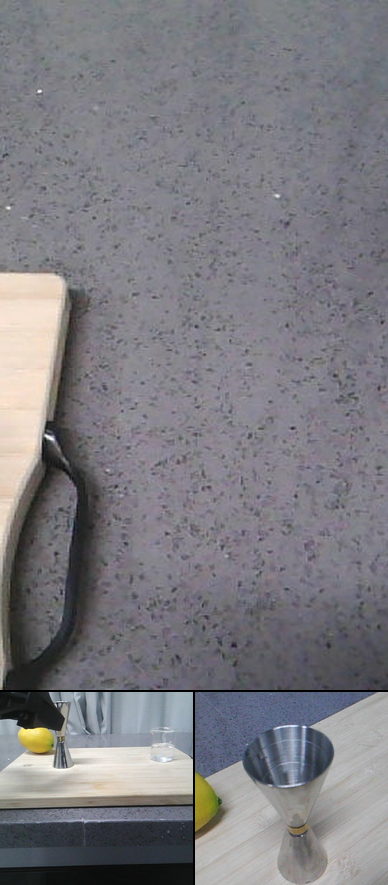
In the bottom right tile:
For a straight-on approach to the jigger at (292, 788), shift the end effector 0 inches to the left and 1 inch up.
